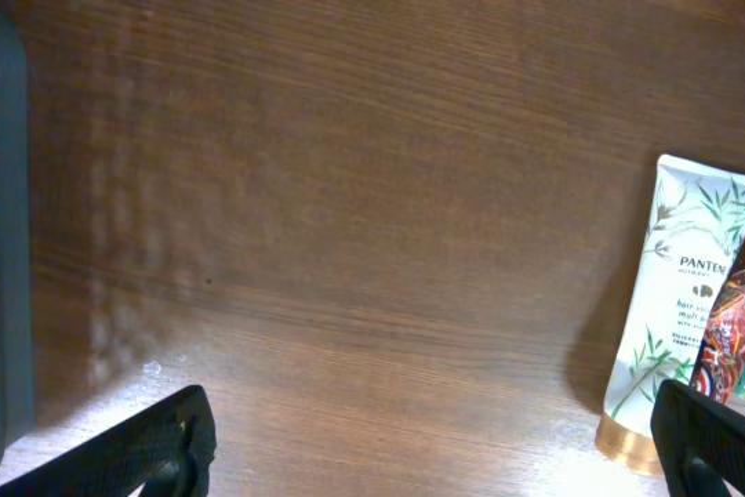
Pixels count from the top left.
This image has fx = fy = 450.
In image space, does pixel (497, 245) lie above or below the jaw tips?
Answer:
Pixel (497, 245) appears above the jaw tips in the frame.
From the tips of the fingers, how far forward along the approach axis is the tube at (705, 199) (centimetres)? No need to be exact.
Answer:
That'd be 21 centimeters.
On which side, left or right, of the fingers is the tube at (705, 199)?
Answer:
Right.
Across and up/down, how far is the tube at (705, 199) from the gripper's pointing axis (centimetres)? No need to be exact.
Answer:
It's 18 centimeters right and 3 centimeters down.
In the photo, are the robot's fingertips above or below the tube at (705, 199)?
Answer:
In the photo, the robot's fingertips are below the tube at (705, 199).
